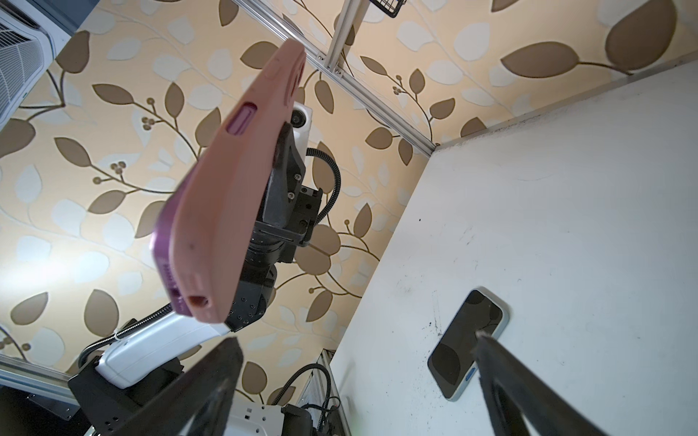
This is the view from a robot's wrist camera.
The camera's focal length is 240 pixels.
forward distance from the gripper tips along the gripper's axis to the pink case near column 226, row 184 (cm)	1.1
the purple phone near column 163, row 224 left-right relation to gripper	left
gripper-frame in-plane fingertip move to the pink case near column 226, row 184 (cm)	4.2 to the left, 6.1 up
